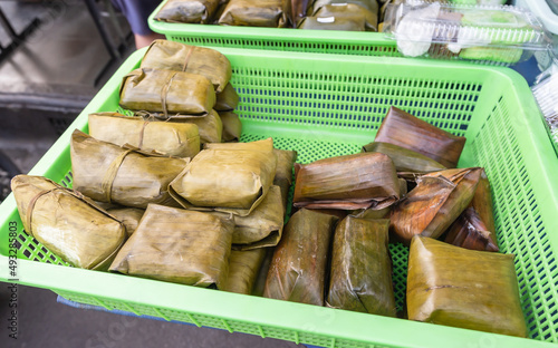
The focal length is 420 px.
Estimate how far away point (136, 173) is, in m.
0.451
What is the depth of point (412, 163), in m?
0.536
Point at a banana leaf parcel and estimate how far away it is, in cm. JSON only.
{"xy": [178, 248], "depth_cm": 40.3}
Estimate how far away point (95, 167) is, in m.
0.458
